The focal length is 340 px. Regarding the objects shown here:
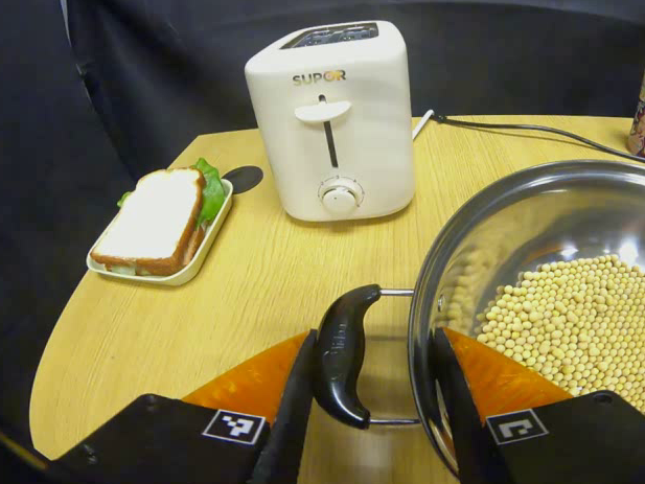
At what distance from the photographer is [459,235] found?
0.521 ft

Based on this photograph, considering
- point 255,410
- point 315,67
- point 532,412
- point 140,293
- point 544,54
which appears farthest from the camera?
point 544,54

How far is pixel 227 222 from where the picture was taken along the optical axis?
30.5 cm

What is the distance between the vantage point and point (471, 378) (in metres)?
0.097

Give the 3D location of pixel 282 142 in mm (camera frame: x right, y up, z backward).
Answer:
(-29, 76, -220)

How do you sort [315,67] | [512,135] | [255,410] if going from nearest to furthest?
[255,410], [315,67], [512,135]

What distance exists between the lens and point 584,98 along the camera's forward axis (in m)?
0.415

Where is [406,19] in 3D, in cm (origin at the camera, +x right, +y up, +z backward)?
(11.0, 37.2, -37.9)

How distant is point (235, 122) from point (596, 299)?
556 mm

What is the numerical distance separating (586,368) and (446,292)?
0.102 metres

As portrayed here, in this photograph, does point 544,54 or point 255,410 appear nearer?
point 255,410

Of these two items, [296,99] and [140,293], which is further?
[140,293]

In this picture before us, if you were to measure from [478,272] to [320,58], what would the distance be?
175mm

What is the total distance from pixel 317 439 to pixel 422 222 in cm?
20.0

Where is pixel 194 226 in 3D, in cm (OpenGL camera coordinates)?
(-10.8, 1.2, -26.9)

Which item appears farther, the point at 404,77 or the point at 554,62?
the point at 554,62

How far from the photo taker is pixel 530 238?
0.186m

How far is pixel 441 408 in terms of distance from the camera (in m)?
0.104

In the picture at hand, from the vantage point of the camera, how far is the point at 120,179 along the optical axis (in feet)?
1.764

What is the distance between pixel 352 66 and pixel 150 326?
25.3cm

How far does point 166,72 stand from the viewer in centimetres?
45.2

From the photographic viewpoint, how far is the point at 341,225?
0.911 ft

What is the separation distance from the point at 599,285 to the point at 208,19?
0.605 meters
